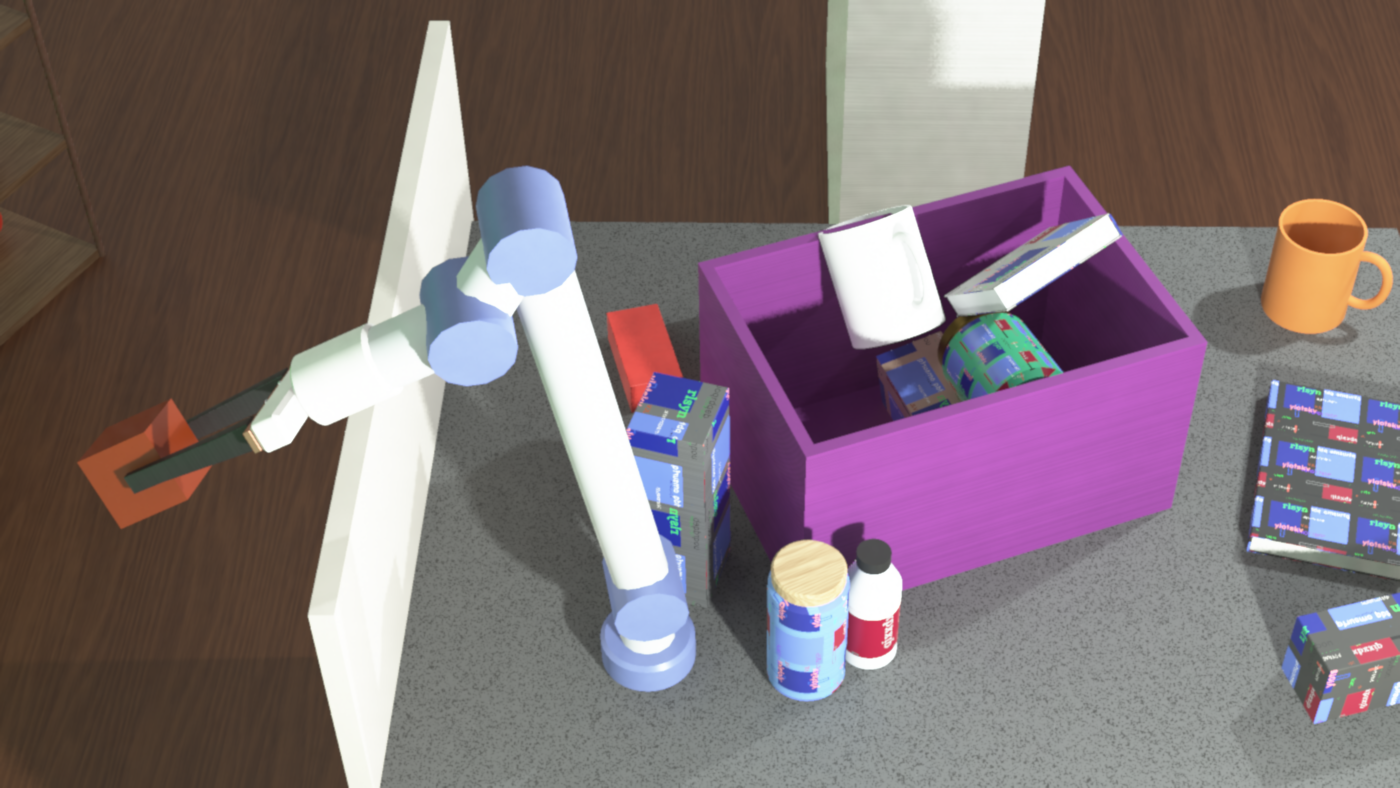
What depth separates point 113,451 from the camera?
1.569m

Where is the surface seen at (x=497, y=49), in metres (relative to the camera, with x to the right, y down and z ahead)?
(-0.371, -0.630, 3.855)

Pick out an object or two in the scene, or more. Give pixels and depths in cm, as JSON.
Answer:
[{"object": "book", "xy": [1033, 265], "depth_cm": 180.5}]

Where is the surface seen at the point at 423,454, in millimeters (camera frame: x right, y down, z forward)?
(-263, 58, 2007)

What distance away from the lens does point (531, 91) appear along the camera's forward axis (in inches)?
148.24

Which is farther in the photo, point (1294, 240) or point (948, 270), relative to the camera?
point (1294, 240)

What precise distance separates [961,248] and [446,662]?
0.627 metres

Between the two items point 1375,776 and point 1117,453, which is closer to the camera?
point 1375,776

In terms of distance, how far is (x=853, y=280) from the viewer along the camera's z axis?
1.918 metres

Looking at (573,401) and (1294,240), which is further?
(1294,240)

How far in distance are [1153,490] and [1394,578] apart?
0.758 feet

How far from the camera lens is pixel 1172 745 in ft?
5.954

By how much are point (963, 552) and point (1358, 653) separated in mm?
357

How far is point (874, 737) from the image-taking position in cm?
182.6

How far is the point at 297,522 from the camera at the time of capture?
3060 millimetres

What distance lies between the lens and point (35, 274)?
3.420m

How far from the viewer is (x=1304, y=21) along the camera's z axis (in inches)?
152.57

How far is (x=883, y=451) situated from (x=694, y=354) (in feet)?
1.358
